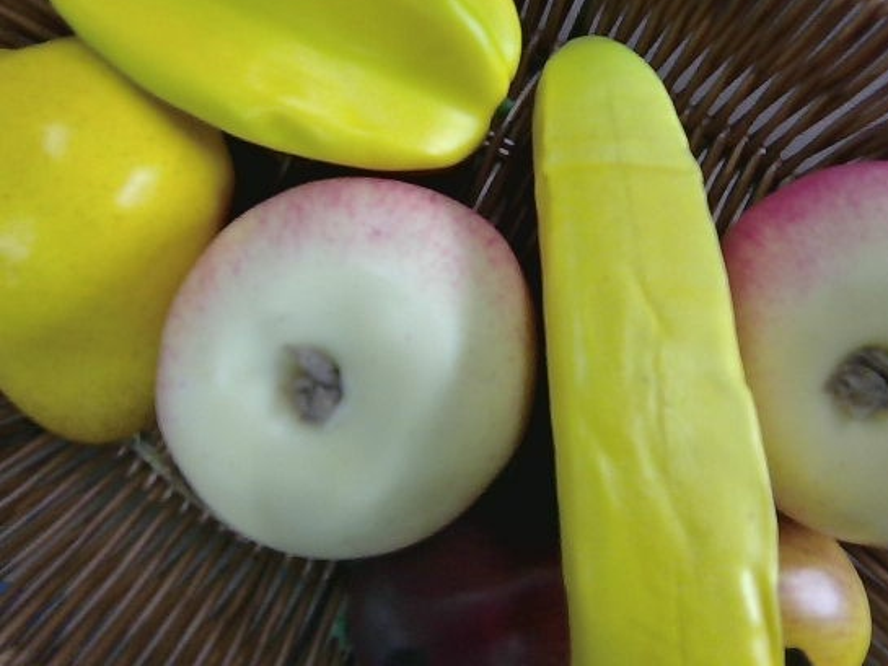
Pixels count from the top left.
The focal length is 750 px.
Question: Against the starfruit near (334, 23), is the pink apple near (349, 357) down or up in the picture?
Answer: down

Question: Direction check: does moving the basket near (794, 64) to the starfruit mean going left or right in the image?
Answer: left

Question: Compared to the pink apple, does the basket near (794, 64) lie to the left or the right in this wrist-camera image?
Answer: right

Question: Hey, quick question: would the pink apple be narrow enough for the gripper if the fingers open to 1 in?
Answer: No.

